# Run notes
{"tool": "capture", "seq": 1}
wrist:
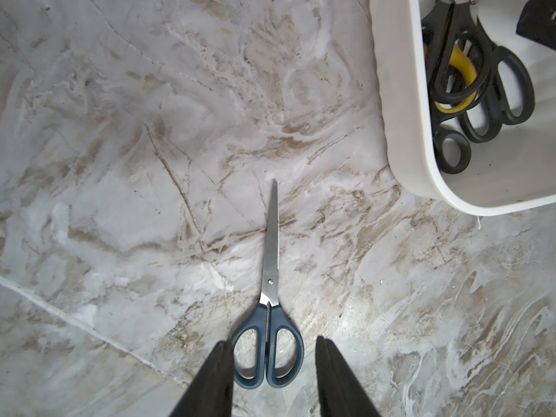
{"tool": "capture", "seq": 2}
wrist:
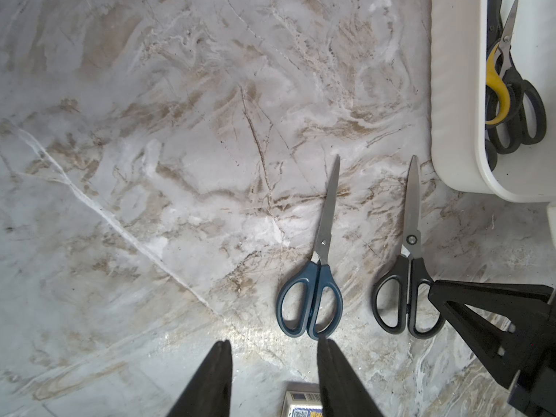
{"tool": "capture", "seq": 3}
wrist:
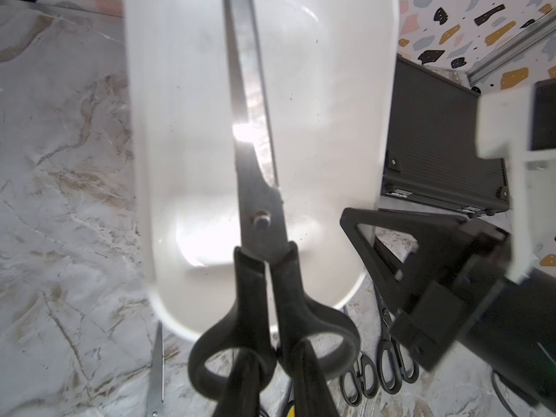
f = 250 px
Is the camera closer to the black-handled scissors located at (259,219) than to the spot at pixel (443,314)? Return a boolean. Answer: true
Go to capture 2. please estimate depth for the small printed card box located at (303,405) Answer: 9.1 inches
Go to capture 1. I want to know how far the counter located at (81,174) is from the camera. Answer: 7.4 inches
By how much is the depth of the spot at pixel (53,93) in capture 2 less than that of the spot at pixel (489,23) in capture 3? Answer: 10.7 inches
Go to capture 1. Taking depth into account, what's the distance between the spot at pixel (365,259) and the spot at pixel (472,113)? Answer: 6.1 inches
